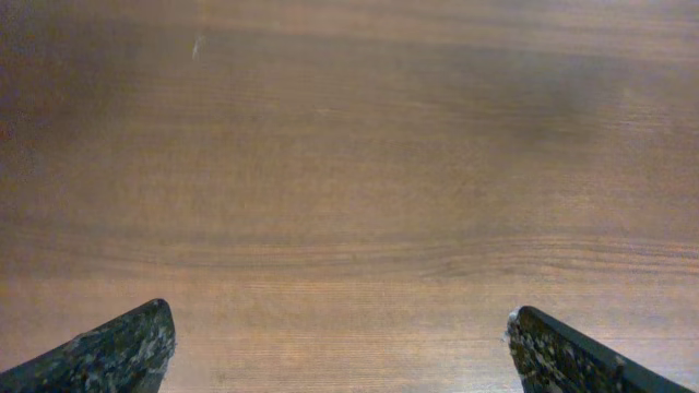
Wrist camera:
distance from camera to the spot at pixel (405, 166)? Answer in a sentence.
Measured from the camera, the spot at pixel (405, 166) is 38.4 cm away.
Give the depth of the spot at pixel (362, 59) relative to the camera. Answer in a sentence.
The image puts the spot at pixel (362, 59) at a depth of 40.9 cm.
what depth is the spot at pixel (663, 345) at
Answer in a sentence.
Seen from the camera, the spot at pixel (663, 345) lies at a depth of 37.1 cm.
Identify whichever of the spot at pixel (670, 31) and the spot at pixel (416, 217) lies farther from the camera. Answer in a sentence.
Between the spot at pixel (670, 31) and the spot at pixel (416, 217), the object deeper in the scene is the spot at pixel (670, 31).
How distant is the spot at pixel (131, 217) from the spot at pixel (405, 166)? Answer in a sentence.
The direct distance between the spot at pixel (405, 166) and the spot at pixel (131, 217) works out to 27.9 cm.
Based on this photo, what's the distance between the spot at pixel (670, 31) and the spot at pixel (663, 345)? Answer in a sentence.
The 3D distance between the spot at pixel (670, 31) and the spot at pixel (663, 345) comes to 40.8 cm.
Estimate depth: the spot at pixel (158, 117). Answer in a sentence.
From the look of it, the spot at pixel (158, 117) is 36.5 cm from the camera.
